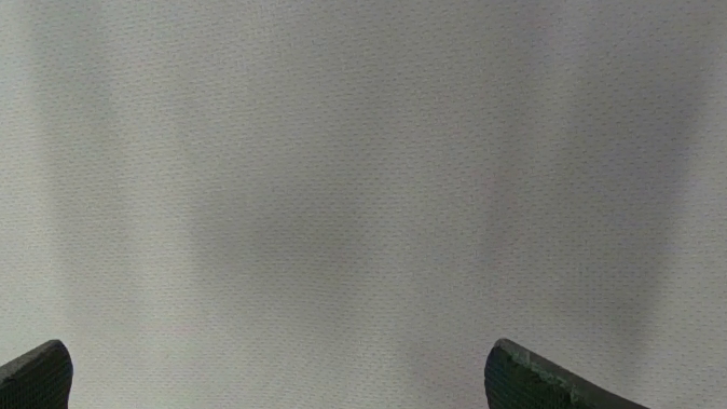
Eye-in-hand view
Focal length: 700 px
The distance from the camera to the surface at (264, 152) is 17 cm.
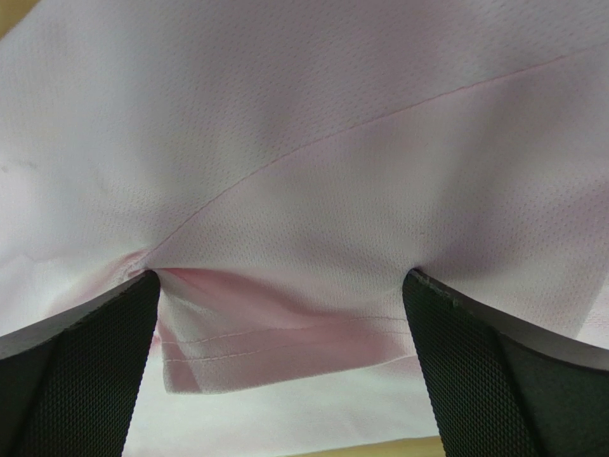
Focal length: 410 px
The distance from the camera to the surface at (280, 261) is 14 cm.
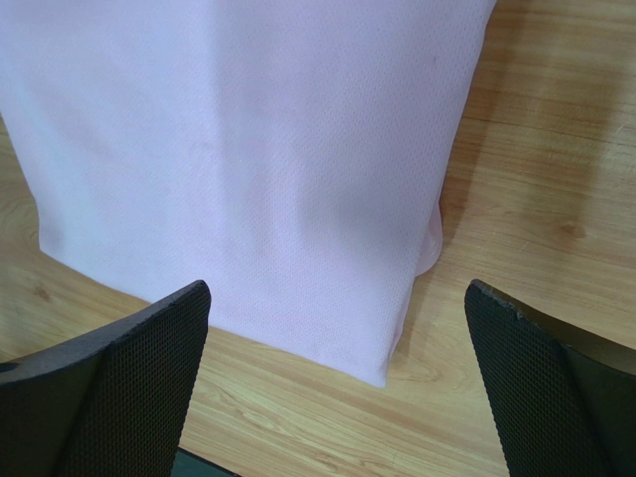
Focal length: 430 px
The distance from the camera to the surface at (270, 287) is 20 cm.
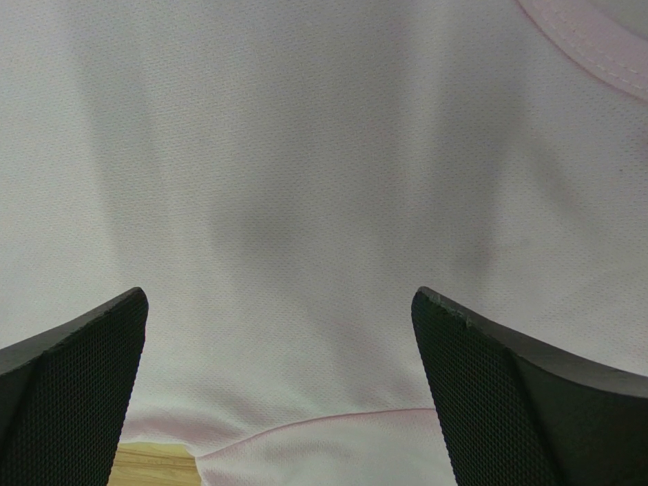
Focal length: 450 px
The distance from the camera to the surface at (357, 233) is 17 cm.
